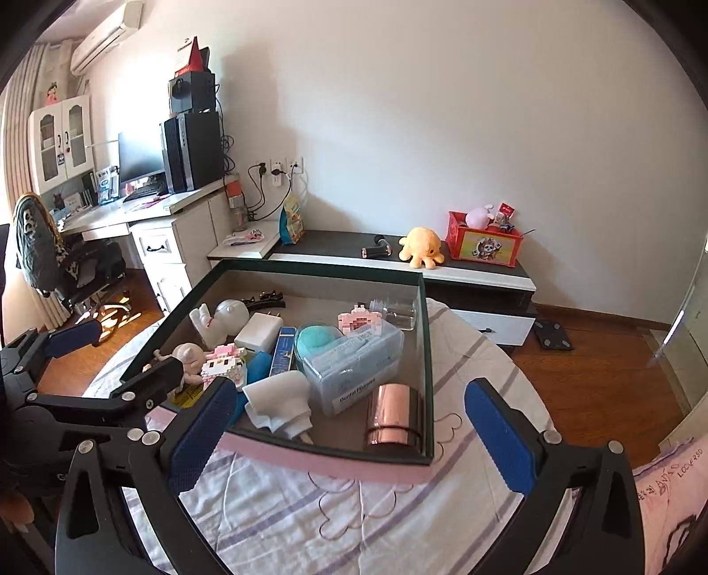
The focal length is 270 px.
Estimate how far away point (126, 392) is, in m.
0.090
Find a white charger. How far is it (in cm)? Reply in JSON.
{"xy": [259, 334], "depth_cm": 28.1}
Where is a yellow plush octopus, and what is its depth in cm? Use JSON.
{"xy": [421, 244], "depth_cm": 104.5}
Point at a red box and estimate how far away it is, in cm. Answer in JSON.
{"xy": [490, 246], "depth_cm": 107.3}
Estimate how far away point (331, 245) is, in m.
1.220
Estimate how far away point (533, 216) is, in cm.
113.5
